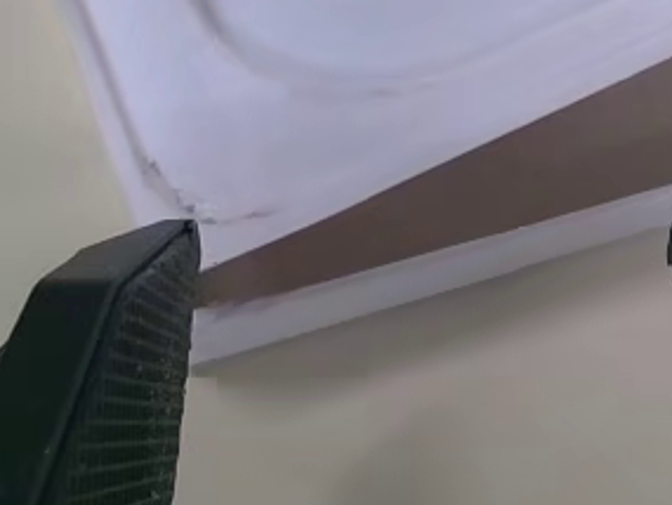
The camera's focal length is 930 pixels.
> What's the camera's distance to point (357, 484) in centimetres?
About 15.0 centimeters
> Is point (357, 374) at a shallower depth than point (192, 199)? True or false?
False
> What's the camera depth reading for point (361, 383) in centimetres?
About 15.7 centimeters
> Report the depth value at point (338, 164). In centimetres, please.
About 13.4 centimeters
